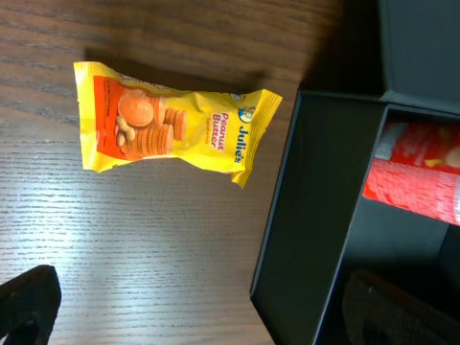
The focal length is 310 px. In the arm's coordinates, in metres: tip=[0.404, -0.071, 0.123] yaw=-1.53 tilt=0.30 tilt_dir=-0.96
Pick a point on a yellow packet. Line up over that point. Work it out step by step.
Yellow packet: at (147, 120)
Going straight down, the gripper lands at: (149, 166)
Offset right in the image ≈ -0.004 m
Offset up in the image ≈ 0.036 m
Image right, in the arm's axes = (cos(yaw), sin(yaw)) = (cos(-1.53), sin(-1.53)) = (0.041, -0.999)
Image up, in the arm's axes = (-sin(yaw), cos(yaw)) = (0.999, 0.041)
Move = offset right × image right + offset up × image up = -0.004 × (0.041, -0.999) + 0.036 × (0.999, 0.041) = (0.036, 0.005) m
Goal = tip + move = (0.404, -0.071) + (0.036, 0.005) = (0.440, -0.066) m
Length of the move = √(0.036² + 0.005²) = 0.036 m
Lined up before moving (within 0.02 m)? 0.036 ≥ 0.02, so no
